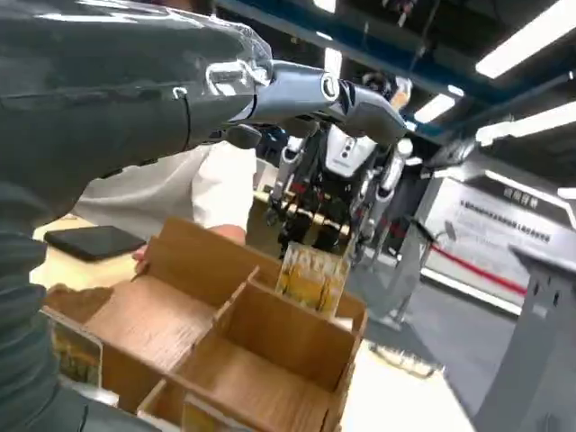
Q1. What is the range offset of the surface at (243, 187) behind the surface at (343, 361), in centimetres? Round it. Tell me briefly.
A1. It's 55 centimeters deeper.

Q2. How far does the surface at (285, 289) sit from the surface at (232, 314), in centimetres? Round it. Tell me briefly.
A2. My estimate is 5 centimeters.

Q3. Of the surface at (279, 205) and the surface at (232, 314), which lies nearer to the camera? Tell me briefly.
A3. That's the surface at (232, 314).

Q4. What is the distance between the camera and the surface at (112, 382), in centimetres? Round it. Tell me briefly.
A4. That's 22 centimeters.

